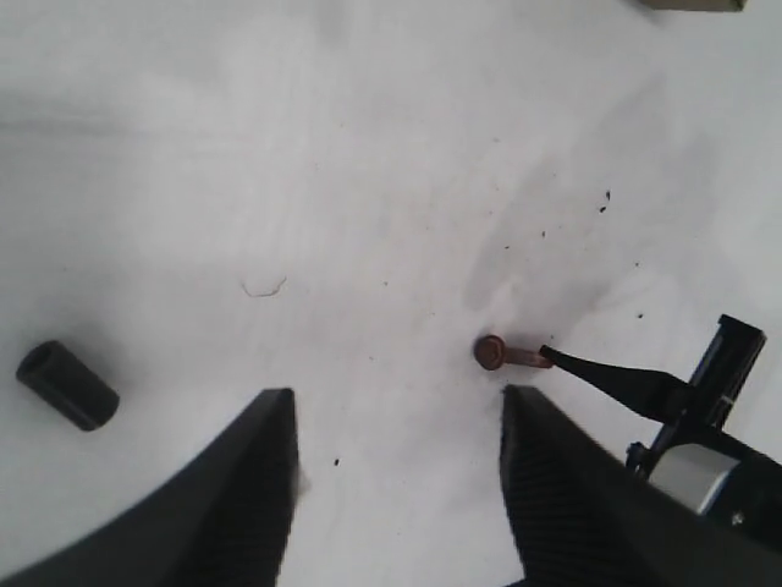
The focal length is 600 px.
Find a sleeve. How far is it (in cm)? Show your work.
Pixel: (67, 385)
Opposite edges: (28, 352), (110, 418)
Apparent size = √((110 − 28)² + (418 − 352)²) = 105 px
True size ≈ 3.9 cm
Distance from the camera = focal length × true size ÷ apparent size = 600 × 3.9 ÷ 105 = 22.3 cm
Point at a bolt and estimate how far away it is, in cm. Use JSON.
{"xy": [501, 352], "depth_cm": 36.2}
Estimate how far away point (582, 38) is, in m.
0.332
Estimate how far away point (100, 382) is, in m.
0.239
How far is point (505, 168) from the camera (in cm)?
33.3
